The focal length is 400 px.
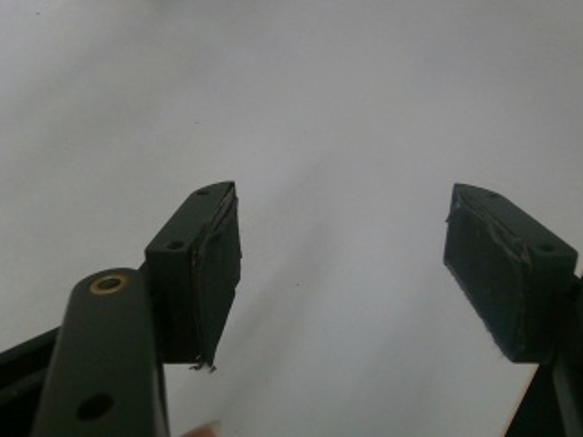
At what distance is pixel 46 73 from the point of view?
184mm

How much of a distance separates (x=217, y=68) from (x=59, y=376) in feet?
0.544

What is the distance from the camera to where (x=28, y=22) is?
191 millimetres

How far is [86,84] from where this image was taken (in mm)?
184

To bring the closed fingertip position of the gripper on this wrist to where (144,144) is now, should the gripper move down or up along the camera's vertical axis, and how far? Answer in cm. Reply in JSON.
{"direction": "up", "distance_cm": 2.8}

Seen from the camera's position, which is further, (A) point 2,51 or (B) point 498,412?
(A) point 2,51

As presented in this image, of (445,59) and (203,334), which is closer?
(203,334)

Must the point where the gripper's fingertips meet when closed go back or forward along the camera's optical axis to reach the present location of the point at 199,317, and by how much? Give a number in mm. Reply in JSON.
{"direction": "back", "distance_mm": 24}

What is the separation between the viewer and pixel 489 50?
0.719 feet

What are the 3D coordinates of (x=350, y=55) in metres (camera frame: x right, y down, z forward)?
(0.031, -0.086, 0.206)

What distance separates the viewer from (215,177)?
17.6cm

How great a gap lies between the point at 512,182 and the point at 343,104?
0.095 meters

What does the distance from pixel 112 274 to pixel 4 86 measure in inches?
5.77

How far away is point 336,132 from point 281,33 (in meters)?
0.062

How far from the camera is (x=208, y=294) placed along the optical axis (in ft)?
0.291

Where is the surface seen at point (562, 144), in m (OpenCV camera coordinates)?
(0.147, -0.040, 0.204)

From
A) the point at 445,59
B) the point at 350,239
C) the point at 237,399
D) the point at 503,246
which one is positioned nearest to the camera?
the point at 503,246

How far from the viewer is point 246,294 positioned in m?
0.161

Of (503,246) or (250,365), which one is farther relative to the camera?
(250,365)

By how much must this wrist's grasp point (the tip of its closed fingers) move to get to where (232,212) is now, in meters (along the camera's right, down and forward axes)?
(-0.029, 0.003, 0.005)

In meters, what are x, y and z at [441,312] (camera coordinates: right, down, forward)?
(0.065, 0.041, 0.167)

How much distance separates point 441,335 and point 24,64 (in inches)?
8.61

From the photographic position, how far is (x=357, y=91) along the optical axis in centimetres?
19.9

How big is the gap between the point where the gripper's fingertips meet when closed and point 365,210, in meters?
0.075

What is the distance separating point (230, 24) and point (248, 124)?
5.9cm

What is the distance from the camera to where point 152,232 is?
0.543ft

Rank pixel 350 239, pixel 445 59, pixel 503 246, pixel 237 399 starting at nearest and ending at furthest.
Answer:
pixel 503 246, pixel 237 399, pixel 350 239, pixel 445 59
